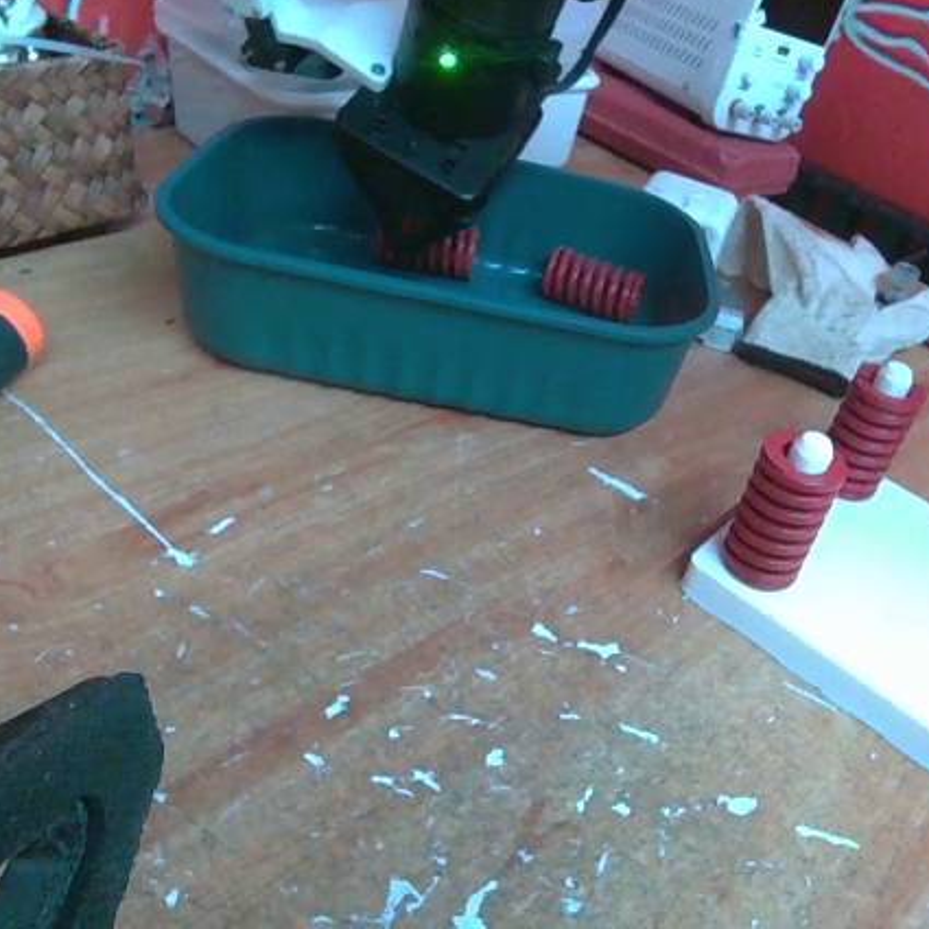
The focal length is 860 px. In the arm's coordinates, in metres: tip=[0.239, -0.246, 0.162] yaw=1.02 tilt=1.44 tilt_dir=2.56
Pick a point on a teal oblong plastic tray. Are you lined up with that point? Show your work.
Teal oblong plastic tray: pixel (267, 217)
Going straight down, the gripper lands: below the picture
Gap right in the picture ≈ -0.140 m
Gap up in the picture ≈ 0.377 m
Picture right, in the arm's axes = (cos(yaw), sin(yaw)) = (cos(1.02), sin(1.02)) = (0.523, 0.852)
Picture up, in the arm's axes = (-sin(yaw), cos(yaw)) = (-0.852, 0.523)
Move = gap right × picture right + gap up × picture up = -0.140 × (0.523, 0.852) + 0.377 × (-0.852, 0.523) = (-0.394, 0.078) m
New position = tip + move = (0.239, -0.246) + (-0.394, 0.078) = (-0.155, -0.168) m
Length of the move = √((-0.394)² + 0.078²) = 0.402 m
Lined up (within 0.02 m)? 0.402 ≥ 0.02, so no
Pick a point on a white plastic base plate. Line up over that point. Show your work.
White plastic base plate: pixel (903, 606)
Going straight down, the gripper lands: below the picture
Gap right in the picture ≈ 0.155 m
Gap up in the picture ≈ 0.166 m
Picture right, in the arm's axes = (cos(yaw), sin(yaw)) = (cos(1.02), sin(1.02)) = (0.523, 0.852)
Picture up, in the arm's axes = (-sin(yaw), cos(yaw)) = (-0.852, 0.523)
Move = gap right × picture right + gap up × picture up = 0.155 × (0.523, 0.852) + 0.166 × (-0.852, 0.523) = (-0.060, 0.219) m
New position = tip + move = (0.239, -0.246) + (-0.060, 0.219) = (0.179, -0.027) m
Length of the move = √((-0.060)² + 0.219²) = 0.227 m
Already lined up (within 0.02 m)? 0.227 ≥ 0.02, so no
